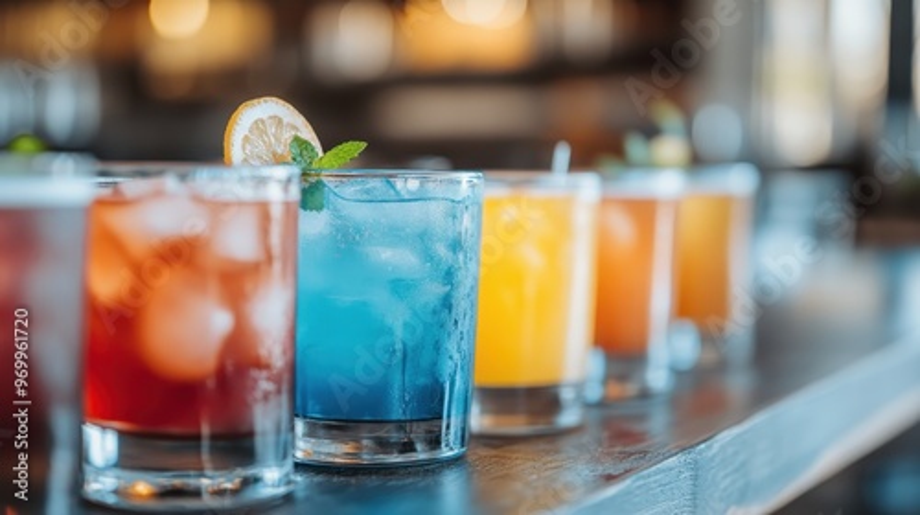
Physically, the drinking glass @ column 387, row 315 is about 102 millimetres in length.
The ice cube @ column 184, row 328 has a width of 35 millimetres.
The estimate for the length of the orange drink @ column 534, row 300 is 104 millimetres.
